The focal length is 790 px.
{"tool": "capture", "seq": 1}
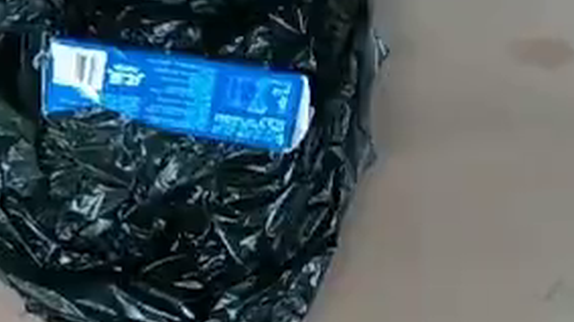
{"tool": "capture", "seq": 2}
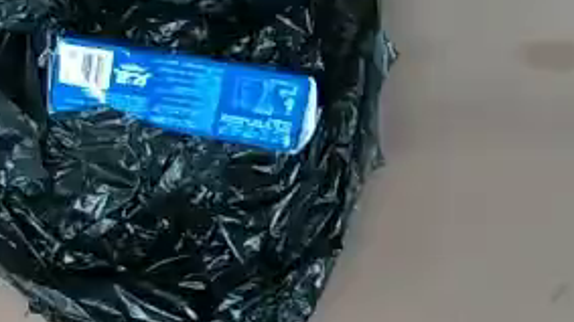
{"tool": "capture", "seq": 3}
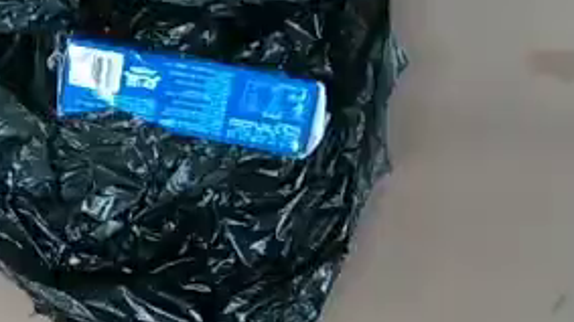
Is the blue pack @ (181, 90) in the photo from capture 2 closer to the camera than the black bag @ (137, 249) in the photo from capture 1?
yes
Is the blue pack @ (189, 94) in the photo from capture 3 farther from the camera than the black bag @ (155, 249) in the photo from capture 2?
no
